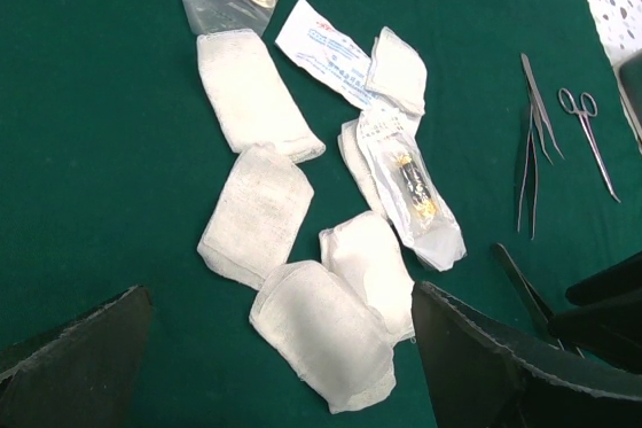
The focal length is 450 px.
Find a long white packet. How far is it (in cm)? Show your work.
Location: (427, 225)
Edge pixels: (367, 110), (448, 269)
Span in the image = √((448 − 367)² + (269 − 110)²) = 178 px
Actual span ≈ 11.4 cm
Distance = focal length × actual span ÷ span in the image = 450 × 11.4 ÷ 178 = 28.8 cm
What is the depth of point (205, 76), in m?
0.24
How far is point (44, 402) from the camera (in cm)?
8.5
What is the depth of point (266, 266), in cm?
22.9
